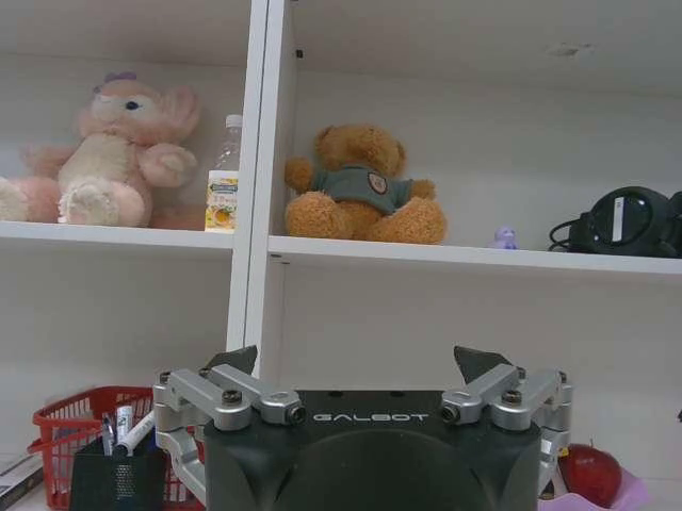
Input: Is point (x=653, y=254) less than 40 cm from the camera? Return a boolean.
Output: False
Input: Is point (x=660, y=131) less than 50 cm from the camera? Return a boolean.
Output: False
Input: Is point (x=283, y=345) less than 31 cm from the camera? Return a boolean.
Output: False
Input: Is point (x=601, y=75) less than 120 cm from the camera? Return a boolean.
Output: True
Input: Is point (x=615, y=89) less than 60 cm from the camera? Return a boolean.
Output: False
